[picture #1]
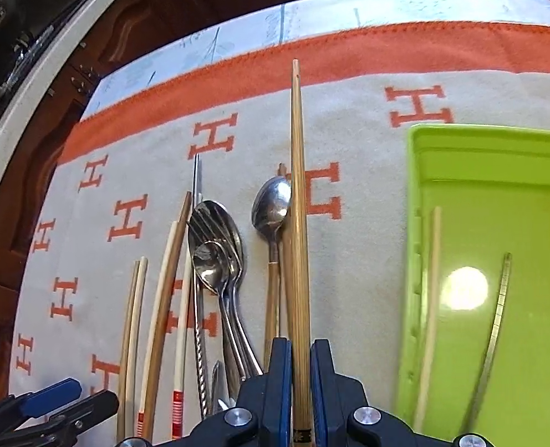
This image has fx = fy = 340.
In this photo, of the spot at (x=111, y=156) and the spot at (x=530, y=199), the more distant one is the spot at (x=111, y=156).
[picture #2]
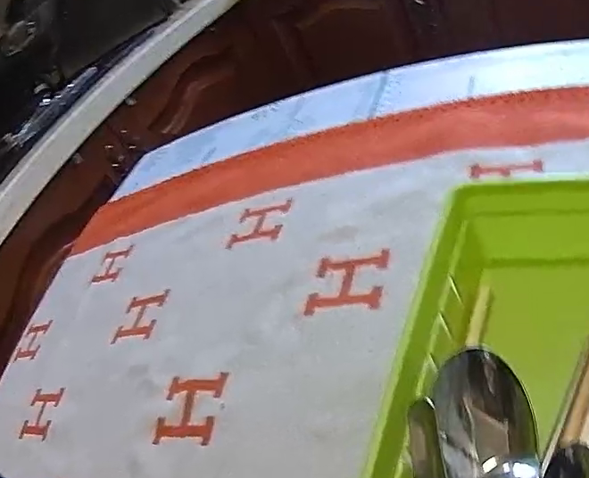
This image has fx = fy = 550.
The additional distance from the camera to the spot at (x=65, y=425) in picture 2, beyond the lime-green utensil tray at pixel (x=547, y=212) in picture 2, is 5.0 inches.
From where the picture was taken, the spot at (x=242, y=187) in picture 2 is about 18.1 inches away.
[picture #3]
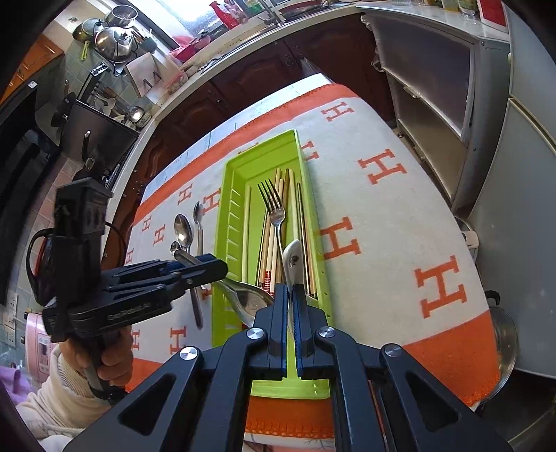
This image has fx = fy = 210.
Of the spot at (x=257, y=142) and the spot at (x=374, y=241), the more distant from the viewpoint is the spot at (x=257, y=142).
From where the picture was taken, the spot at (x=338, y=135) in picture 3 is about 11.0 inches away.
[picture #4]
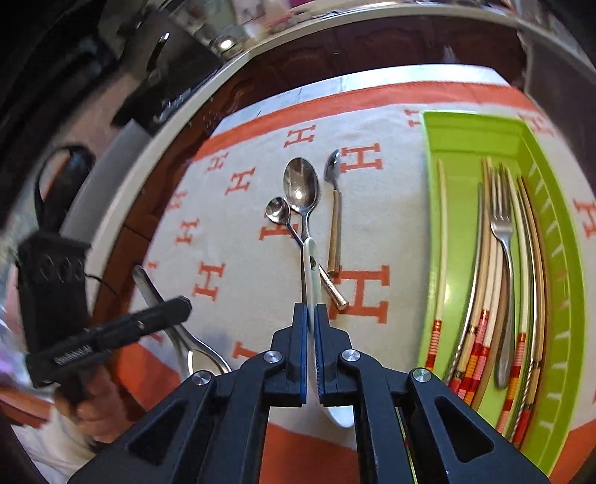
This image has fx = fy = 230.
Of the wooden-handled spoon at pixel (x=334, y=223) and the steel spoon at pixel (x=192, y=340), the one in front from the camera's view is the steel spoon.
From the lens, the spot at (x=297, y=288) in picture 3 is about 4.6 inches away.
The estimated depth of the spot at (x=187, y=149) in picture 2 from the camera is 24.4 inches.
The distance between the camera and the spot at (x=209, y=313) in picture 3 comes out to 10.3 inches.
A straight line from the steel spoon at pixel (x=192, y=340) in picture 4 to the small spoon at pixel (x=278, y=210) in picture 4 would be 5.9 inches long.
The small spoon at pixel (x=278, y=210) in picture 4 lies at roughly 9.2 inches from the camera.
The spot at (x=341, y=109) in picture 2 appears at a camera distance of 19.6 inches.
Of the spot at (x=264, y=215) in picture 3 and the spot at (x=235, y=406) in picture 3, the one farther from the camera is the spot at (x=264, y=215) in picture 3.
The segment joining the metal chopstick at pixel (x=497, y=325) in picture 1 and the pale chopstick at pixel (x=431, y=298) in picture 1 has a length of 1.6 inches.
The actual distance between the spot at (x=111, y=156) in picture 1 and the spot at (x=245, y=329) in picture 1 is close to 10.7 inches.
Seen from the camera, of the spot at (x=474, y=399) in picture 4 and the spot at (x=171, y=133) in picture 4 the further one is the spot at (x=171, y=133) in picture 4.
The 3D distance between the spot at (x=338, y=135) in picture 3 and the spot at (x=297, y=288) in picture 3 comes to 9.9 inches.
